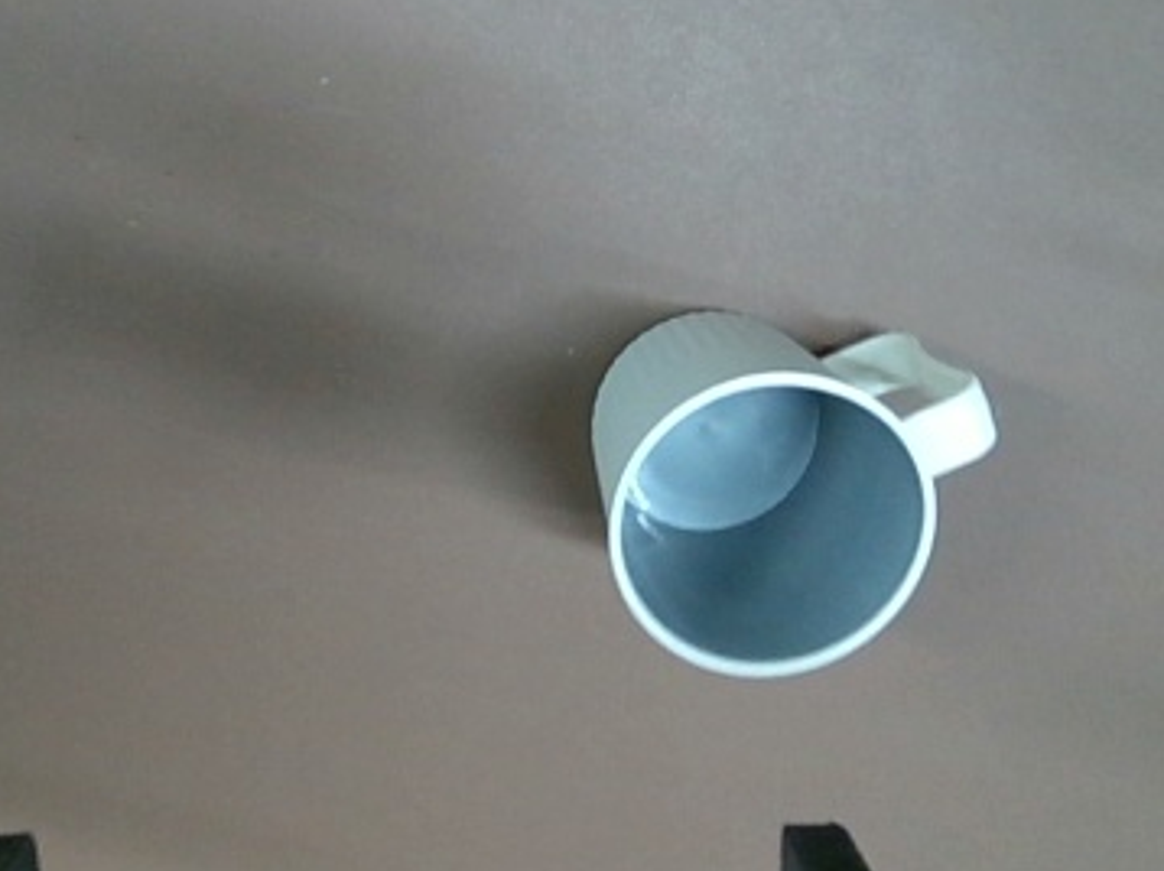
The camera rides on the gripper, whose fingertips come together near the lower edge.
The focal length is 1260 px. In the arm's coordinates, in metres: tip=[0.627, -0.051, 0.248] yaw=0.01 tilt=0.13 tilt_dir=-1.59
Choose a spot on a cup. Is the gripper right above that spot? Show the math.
Cup: pixel (768, 466)
Spot straight below the gripper: (459, 391)
Gap right in the image: about 0.099 m
Gap up in the image: about -0.024 m
Image right, in the arm's axes = (cos(yaw), sin(yaw)) = (cos(0.01), sin(0.01)) = (1.000, 0.010)
Image up, in the arm's axes = (-sin(yaw), cos(yaw)) = (-0.010, 1.000)
Move = gap right * image right + gap up * image up = 0.099 * (1.000, 0.010) + (-0.024) * (-0.010, 1.000) = (0.099, -0.023) m
Target = tip + move = (0.627, -0.051) + (0.099, -0.023) = (0.726, -0.074) m
Distance to move = sqrt(0.099^2 + (-0.023)^2) = 0.102 m
Lined up (within 0.02 m)? 0.102 >= 0.02, so no
